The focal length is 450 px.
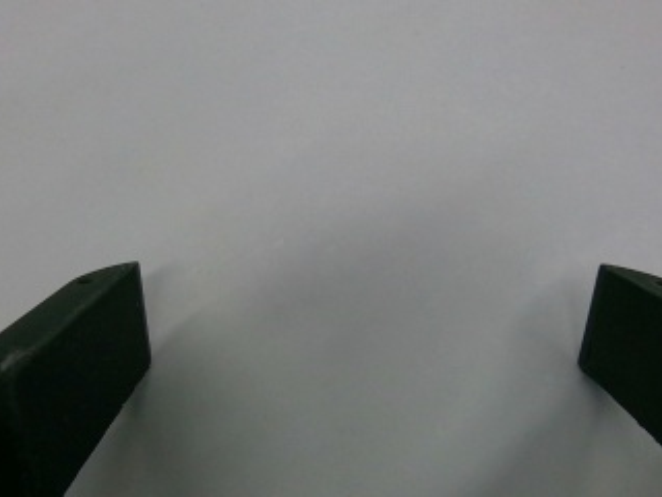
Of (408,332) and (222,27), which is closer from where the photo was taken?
(408,332)

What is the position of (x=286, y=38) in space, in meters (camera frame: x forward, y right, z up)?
(0.143, -0.014, 0.067)

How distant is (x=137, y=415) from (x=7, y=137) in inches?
3.60

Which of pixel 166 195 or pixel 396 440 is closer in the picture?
pixel 396 440

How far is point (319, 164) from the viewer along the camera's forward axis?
0.400 feet

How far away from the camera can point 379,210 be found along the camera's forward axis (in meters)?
0.12

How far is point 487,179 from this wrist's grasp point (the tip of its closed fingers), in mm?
43

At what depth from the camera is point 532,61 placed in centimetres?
13.8

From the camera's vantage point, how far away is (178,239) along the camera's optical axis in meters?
0.11

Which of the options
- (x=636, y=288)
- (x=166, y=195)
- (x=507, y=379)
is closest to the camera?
(x=636, y=288)

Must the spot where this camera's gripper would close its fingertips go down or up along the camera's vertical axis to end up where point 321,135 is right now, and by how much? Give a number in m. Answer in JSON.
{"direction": "up", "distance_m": 0.039}

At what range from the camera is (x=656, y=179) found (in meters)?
0.12

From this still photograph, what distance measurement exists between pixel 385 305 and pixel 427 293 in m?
0.01

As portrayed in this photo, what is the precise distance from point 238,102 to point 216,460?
96 mm

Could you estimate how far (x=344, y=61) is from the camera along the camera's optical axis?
0.453 ft

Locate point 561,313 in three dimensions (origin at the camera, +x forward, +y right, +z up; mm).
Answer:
(104, 53, -15)

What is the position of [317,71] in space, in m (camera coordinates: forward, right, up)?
(0.136, -0.004, 0.054)

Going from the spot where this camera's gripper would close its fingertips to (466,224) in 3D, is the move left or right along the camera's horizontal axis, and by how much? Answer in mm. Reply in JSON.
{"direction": "right", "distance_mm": 26}

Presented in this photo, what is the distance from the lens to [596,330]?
0.276 feet

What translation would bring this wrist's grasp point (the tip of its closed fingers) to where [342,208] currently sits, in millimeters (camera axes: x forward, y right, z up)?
(2, -5, 18)

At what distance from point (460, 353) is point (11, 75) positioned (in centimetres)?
15.5

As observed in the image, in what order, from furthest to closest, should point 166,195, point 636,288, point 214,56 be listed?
1. point 214,56
2. point 166,195
3. point 636,288

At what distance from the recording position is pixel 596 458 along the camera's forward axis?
9.1 cm

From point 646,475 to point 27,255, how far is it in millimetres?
143

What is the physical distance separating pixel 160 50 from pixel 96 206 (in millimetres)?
57

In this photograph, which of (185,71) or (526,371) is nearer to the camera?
(526,371)

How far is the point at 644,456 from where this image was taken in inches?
3.26
